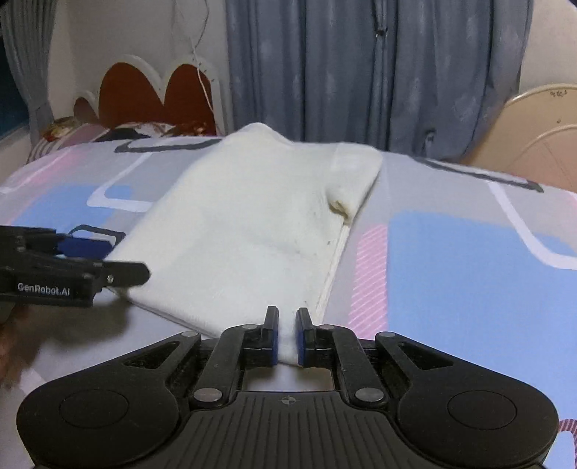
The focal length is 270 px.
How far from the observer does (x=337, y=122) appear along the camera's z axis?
1164mm

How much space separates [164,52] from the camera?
1.19 meters

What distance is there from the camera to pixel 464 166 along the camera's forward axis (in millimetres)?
365

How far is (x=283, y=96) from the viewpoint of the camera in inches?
44.21

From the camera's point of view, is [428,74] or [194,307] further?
[428,74]

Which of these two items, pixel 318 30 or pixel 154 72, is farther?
pixel 154 72

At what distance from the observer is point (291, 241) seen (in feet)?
0.66

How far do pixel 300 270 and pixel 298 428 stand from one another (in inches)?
5.31

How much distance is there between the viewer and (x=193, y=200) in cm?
22.5

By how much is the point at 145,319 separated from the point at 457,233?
0.939 feet

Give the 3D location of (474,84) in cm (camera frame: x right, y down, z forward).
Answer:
(74.7, -62.0, 79.9)

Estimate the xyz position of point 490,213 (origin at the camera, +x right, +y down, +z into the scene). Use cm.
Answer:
(23.9, -2.8, 26.1)

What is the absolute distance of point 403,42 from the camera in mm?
827

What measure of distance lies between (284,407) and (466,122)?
1.21 meters

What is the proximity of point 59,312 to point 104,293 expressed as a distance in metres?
0.06

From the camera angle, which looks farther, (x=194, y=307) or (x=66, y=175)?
(x=66, y=175)

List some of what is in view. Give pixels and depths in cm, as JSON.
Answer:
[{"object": "bedsheet", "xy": [455, 252], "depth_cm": 21.6}]

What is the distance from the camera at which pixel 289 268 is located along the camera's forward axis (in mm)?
181
